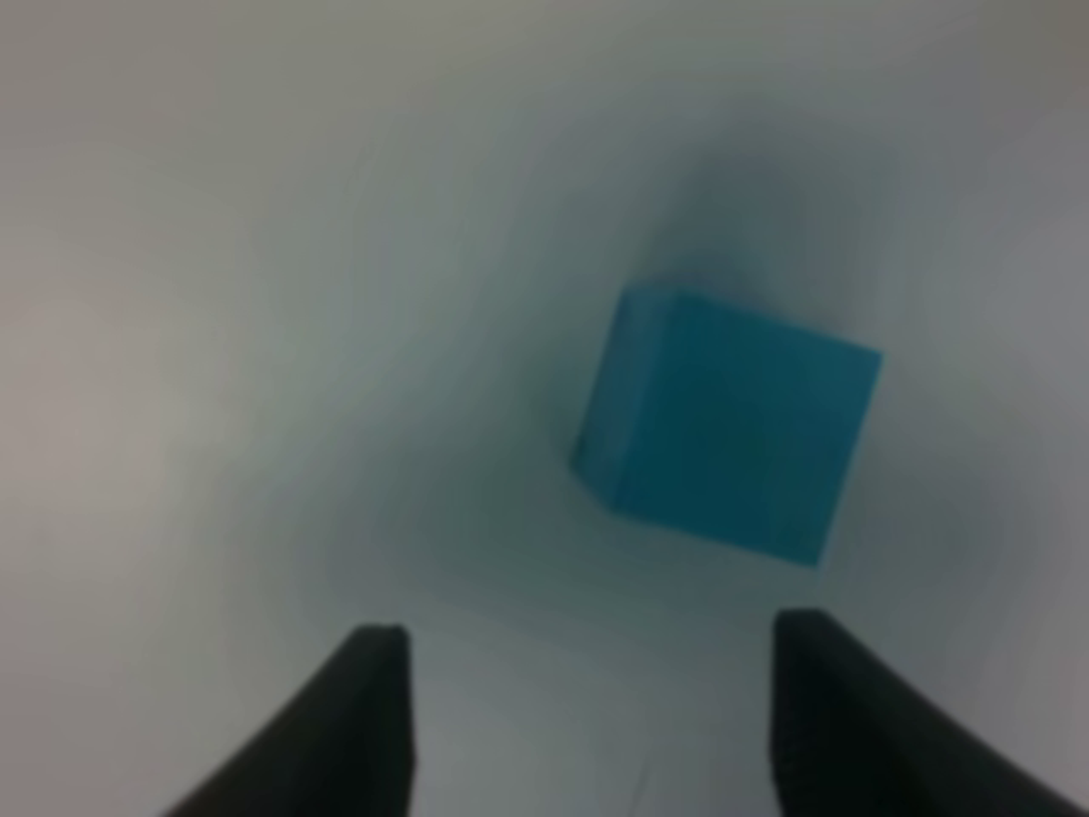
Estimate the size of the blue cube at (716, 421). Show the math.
True size ≈ 5.3 cm
Opposite edges: (594, 383), (849, 463)
Size in the image = √((849 - 594)² + (463 - 383)²) = 267 px
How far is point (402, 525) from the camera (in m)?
0.210
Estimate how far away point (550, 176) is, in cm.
20.7
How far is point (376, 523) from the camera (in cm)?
20.9
